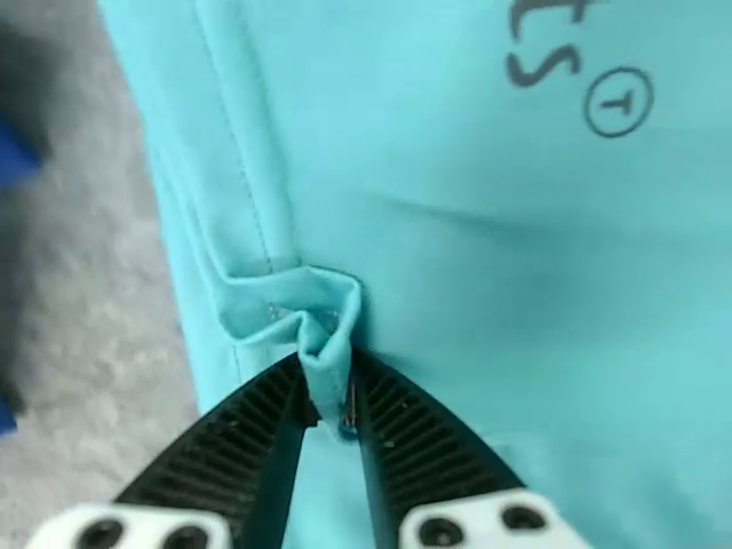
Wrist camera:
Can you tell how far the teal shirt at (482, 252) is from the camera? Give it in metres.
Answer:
about 0.108 metres
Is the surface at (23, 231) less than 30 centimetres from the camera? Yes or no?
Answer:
yes
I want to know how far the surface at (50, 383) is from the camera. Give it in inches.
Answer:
about 5.4 inches
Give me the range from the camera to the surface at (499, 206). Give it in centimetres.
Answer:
about 10.2 centimetres
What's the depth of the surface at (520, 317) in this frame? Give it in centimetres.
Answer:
about 11.7 centimetres
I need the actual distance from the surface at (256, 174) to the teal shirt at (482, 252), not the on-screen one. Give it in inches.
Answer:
about 1.9 inches
